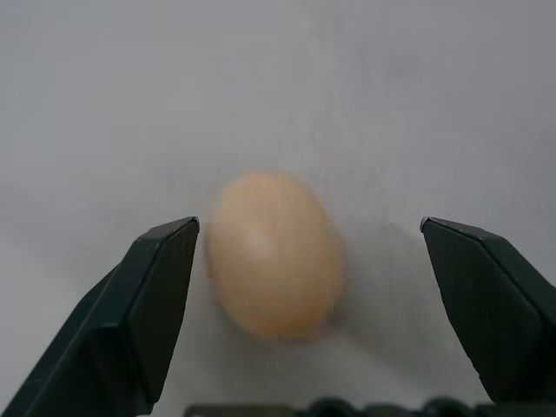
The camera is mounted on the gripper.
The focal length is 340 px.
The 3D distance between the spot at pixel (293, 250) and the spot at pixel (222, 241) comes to 0.8 inches.
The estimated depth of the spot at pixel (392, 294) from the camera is 4.5 inches.
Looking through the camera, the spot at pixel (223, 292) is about 3.7 inches away.
